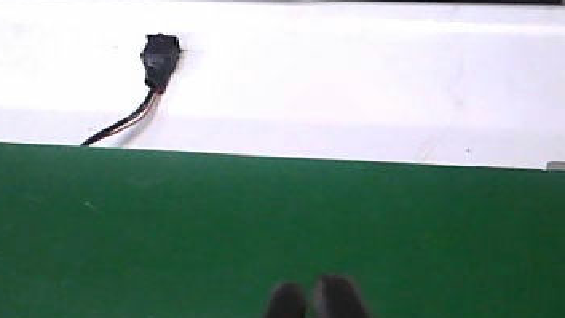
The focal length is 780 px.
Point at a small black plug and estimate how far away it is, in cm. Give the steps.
Location: (161, 51)
Opposite edges: (150, 87), (167, 35)
Size in the image = sqrt((167 - 150)**2 + (87 - 35)**2) = 55 px
Real size ~ 3.7 cm
Depth = focal length * real size / size in the image = 780 * 3.7 / 55 = 52.5 cm
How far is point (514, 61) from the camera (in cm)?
48.4
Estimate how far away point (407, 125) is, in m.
0.464
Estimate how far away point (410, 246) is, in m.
0.341
